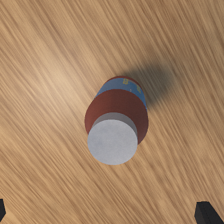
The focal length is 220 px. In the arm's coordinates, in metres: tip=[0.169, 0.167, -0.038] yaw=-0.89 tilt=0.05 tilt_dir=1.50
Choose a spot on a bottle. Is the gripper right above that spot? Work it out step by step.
Bottle: pixel (117, 120)
Going straight down, the gripper lands at: (111, 151)
Error right in the image ≈ 0.007 m
Error up in the image ≈ 0.037 m
Image right, in the arm's axes = (cos(yaw), sin(yaw)) = (cos(-0.89), sin(-0.89)) = (0.629, -0.777)
Image up, in the arm's axes = (-sin(yaw), cos(yaw)) = (0.777, 0.629)
Move = error right × image right + error up × image up = 0.007 × (0.629, -0.777) + 0.037 × (0.777, 0.629) = (0.033, 0.018) m
New position = tip + move = (0.169, 0.167) + (0.033, 0.018) = (0.202, 0.185) m
Length of the move = √(0.033² + 0.018²) = 0.038 m
Lined up (within 0.02 m)? 0.038 ≥ 0.02, so no
